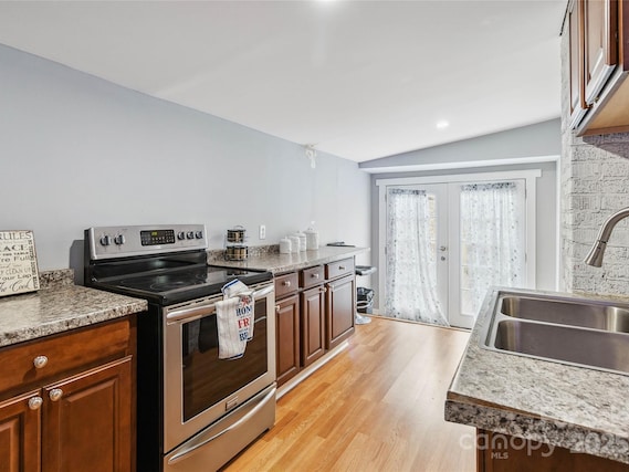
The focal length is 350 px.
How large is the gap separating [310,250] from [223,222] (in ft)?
3.39

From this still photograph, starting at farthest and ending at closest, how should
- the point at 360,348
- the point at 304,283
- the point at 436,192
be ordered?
the point at 436,192, the point at 360,348, the point at 304,283

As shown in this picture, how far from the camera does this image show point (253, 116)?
2.71m

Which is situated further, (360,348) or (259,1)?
(360,348)

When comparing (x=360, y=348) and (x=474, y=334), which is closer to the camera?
(x=474, y=334)

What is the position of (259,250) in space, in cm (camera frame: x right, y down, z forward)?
(-49, 13, 304)

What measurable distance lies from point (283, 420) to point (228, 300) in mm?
1051

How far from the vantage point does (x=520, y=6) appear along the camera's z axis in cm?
174

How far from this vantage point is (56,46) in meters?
1.58

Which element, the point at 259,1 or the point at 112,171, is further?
the point at 112,171

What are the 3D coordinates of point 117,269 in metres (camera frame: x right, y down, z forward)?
(-1.07, 0.18, 1.86)

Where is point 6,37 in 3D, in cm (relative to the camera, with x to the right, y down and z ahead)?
(-134, -87, 147)

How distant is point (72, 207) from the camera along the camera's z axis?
5.82ft

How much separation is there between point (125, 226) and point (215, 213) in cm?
74

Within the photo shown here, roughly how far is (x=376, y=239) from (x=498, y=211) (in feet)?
5.30

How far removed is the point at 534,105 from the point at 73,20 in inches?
140

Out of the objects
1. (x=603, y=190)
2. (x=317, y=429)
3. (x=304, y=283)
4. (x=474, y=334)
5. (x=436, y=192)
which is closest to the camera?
(x=474, y=334)

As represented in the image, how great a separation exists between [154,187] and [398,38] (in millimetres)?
1664

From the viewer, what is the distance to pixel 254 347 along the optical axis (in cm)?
200

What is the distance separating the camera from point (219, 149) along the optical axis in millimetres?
2669

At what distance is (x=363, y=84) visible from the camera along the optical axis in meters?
2.39

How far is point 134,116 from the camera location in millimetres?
2076

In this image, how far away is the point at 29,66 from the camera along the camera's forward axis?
161 cm
